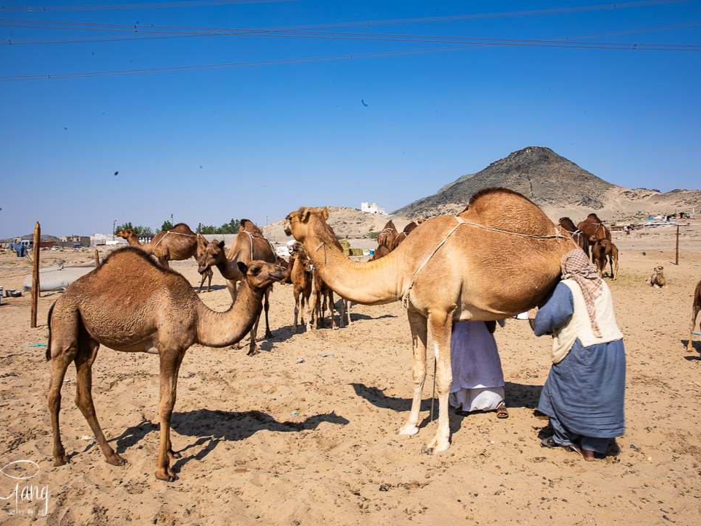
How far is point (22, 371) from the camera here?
7748 mm

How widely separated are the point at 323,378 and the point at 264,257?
523 centimetres

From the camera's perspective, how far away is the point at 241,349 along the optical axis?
9674mm

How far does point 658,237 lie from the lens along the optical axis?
4043 cm

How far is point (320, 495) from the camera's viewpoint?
4069 millimetres

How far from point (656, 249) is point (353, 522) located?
3515 centimetres

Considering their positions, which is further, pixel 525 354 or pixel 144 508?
pixel 525 354

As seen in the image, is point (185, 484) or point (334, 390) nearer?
point (185, 484)

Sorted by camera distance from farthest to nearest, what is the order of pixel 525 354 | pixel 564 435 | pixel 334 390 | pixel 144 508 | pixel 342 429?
pixel 525 354, pixel 334 390, pixel 342 429, pixel 564 435, pixel 144 508

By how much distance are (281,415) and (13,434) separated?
3.34 metres

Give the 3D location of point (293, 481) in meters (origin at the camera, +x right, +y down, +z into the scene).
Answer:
(-0.58, 2.26, 4.34)

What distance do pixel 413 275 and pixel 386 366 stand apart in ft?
12.6

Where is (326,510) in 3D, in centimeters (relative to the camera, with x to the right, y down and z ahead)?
(-22, 229, 388)

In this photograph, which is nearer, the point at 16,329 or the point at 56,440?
the point at 56,440

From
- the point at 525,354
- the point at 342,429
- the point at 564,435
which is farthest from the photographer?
the point at 525,354

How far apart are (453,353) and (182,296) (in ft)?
12.0

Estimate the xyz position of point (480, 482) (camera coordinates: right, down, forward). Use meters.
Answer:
(1.32, 2.24, 4.21)

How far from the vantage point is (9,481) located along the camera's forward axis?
176 inches

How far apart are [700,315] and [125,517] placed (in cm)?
1467

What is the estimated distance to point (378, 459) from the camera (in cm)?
476

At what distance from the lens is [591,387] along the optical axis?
175 inches

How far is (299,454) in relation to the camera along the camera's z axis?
5.00 metres

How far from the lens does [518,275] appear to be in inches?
184
